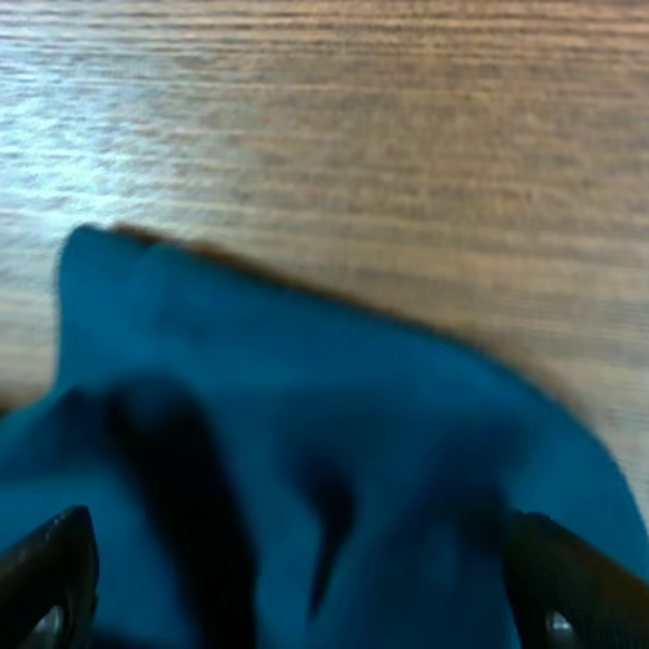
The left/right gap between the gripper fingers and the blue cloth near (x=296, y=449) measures 0.4 cm to the left.
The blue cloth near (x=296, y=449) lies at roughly 12.6 cm from the camera.
